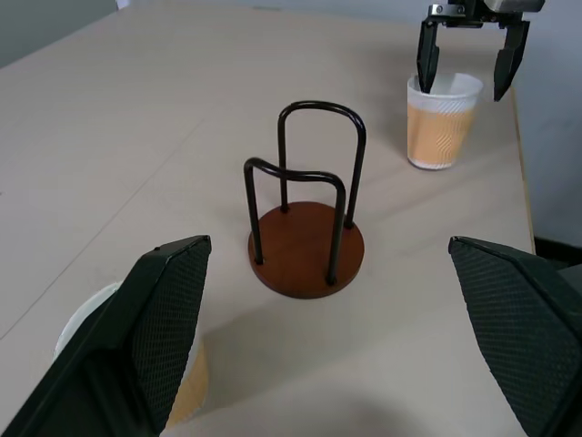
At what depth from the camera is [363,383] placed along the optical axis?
10.29 inches

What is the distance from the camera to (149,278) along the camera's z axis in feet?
0.23

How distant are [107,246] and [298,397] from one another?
23.6 cm

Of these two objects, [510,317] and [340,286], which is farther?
[340,286]

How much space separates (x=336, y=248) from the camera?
271mm

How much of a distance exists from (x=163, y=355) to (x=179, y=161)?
0.40 m

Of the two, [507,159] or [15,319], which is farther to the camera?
[507,159]

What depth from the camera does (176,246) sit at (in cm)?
9.0

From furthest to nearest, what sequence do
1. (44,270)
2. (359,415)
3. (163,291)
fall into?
(44,270) → (359,415) → (163,291)

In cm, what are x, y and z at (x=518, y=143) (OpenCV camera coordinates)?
(28.6, -9.7, 44.9)

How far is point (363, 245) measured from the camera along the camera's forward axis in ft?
1.09

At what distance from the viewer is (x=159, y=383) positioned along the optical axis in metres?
0.07

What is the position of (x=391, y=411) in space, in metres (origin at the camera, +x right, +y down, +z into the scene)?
(0.070, 0.133, 0.249)

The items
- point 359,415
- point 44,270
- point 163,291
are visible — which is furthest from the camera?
point 44,270

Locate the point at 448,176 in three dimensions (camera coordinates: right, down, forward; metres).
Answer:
(0.179, -0.050, 0.408)

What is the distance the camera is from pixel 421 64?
1.222 feet

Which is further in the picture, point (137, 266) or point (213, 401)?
point (213, 401)

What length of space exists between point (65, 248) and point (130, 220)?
0.07 metres

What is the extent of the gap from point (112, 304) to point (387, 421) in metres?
0.24

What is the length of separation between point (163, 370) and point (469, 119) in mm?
388

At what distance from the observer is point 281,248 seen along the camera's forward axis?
1.089ft

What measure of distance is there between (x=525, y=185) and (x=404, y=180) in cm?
13.8

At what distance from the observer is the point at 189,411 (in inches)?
9.74
